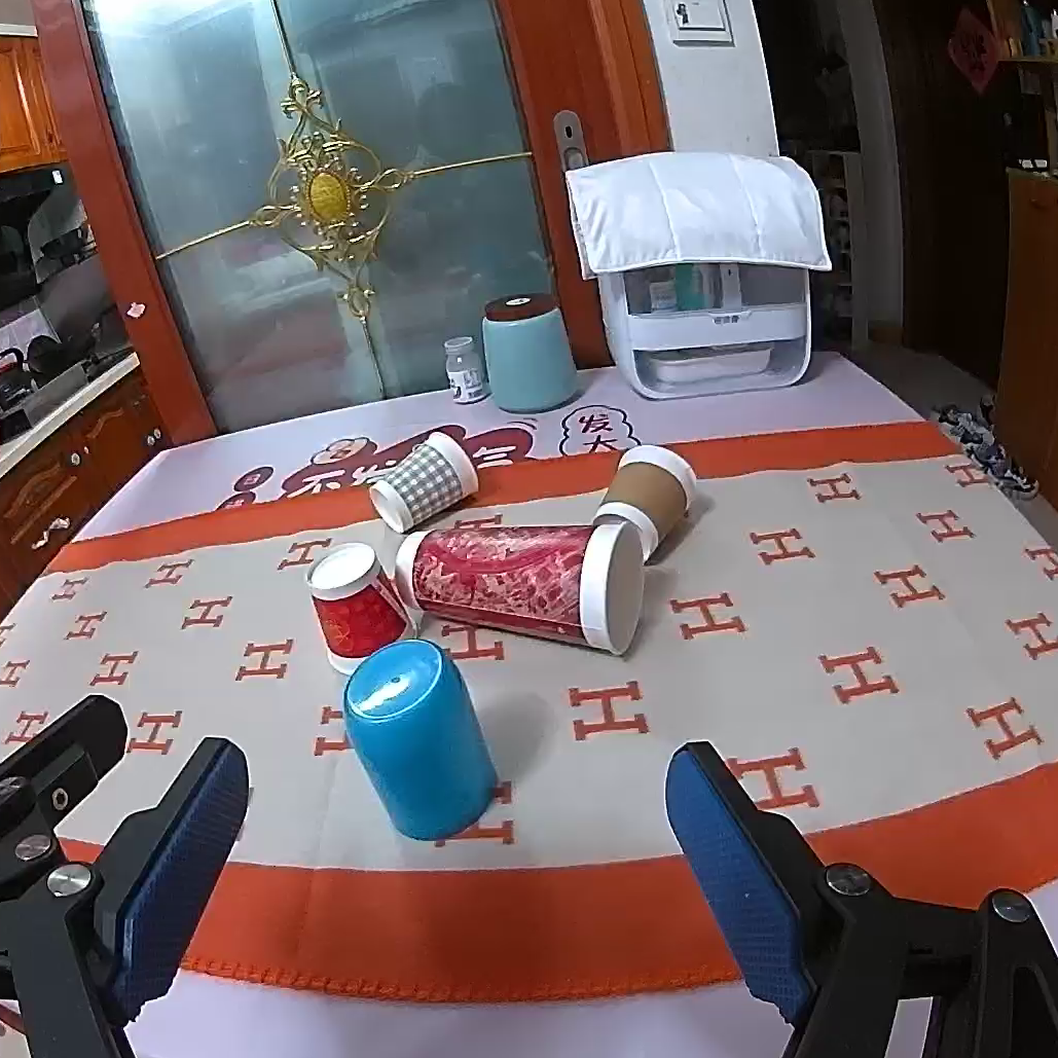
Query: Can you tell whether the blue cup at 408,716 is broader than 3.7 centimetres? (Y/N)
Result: Y
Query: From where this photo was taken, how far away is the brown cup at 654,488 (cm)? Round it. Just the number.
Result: 48
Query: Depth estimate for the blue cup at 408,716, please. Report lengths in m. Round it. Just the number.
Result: 0.29
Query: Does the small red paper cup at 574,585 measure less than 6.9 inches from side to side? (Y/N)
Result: Y
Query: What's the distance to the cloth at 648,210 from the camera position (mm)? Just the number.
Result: 582
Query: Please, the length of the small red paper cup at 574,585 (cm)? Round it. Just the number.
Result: 18
